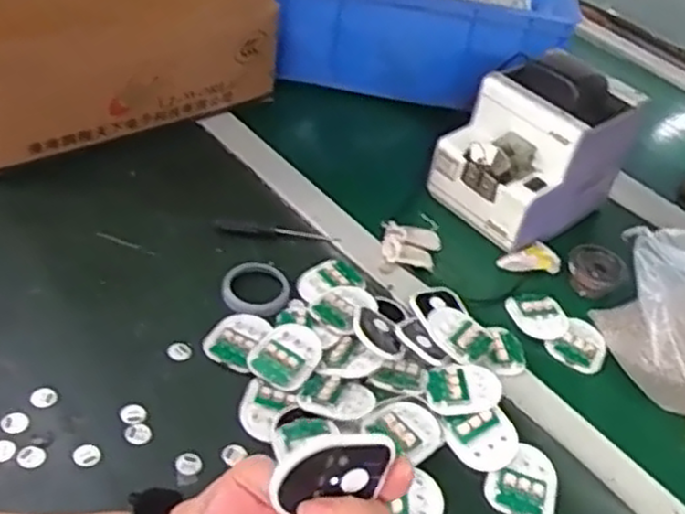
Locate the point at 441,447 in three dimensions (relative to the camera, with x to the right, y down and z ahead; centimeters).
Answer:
(7.4, 14.2, 54.3)

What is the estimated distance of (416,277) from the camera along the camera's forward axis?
2.240 ft

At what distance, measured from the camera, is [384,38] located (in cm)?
87.4

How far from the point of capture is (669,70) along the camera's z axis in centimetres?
111.4

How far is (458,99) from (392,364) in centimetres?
43.9

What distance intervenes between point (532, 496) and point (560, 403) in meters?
0.099

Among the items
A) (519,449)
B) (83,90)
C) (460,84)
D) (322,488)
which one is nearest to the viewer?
(322,488)

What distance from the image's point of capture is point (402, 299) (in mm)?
663

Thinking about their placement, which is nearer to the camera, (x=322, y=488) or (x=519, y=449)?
(x=322, y=488)

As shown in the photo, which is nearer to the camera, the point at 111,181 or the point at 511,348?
the point at 511,348

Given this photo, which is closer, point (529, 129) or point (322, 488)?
point (322, 488)

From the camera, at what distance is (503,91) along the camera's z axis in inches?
28.36

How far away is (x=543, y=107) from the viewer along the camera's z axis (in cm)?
70.8

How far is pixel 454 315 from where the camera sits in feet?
2.089

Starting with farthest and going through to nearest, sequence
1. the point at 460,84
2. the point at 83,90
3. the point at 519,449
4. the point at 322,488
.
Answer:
the point at 460,84 → the point at 83,90 → the point at 519,449 → the point at 322,488

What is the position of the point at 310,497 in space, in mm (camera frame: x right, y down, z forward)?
(-15, 108, 328)

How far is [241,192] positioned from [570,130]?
32.6 centimetres

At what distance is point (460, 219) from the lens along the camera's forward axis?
0.761 m

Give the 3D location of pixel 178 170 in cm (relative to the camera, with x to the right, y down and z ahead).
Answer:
(-17.0, -9.0, 75.9)

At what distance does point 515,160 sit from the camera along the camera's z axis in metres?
0.701

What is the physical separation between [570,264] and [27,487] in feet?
1.665

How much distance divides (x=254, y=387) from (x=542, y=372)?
0.837 feet

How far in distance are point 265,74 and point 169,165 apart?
0.555ft
